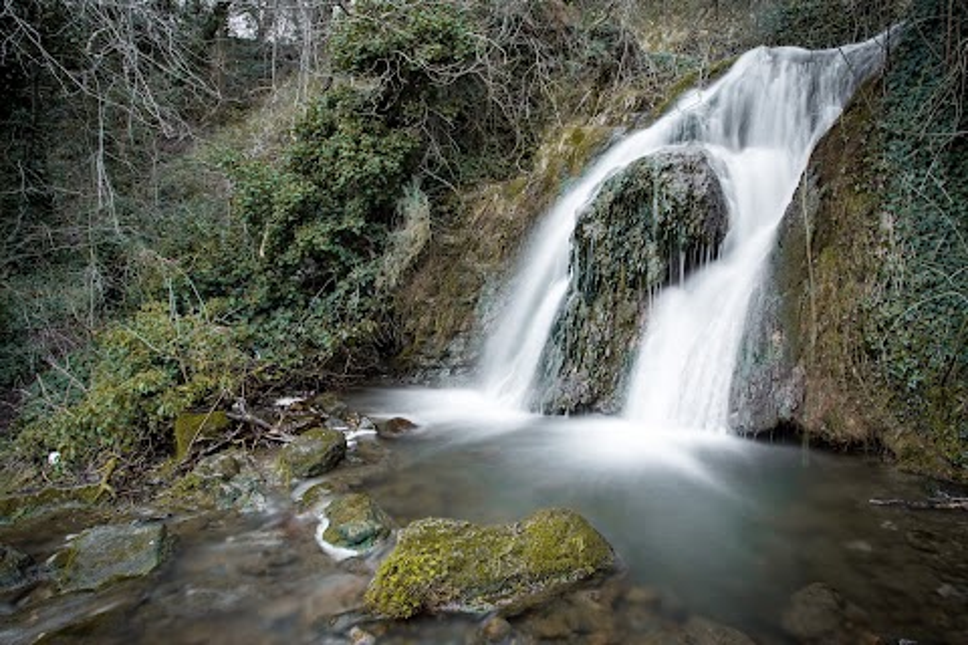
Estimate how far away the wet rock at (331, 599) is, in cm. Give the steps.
Edges: (302, 607), (368, 583)
Actual size ≈ 35.0 cm
Size in the image = √((368 - 302)² + (607 - 583)²) = 70 px
Focal length ≈ 590 px
Depth = focal length · actual size / size in the image = 590 · 35.0 / 70 = 295.0 cm
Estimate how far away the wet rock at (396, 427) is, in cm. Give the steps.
Edges: (377, 434), (415, 423)
Actual size ≈ 36.4 cm
Size in the image = √((415 - 377)² + (434 - 423)²) = 40 px
Depth = focal length · actual size / size in the image = 590 · 36.4 / 40 = 536.9 cm
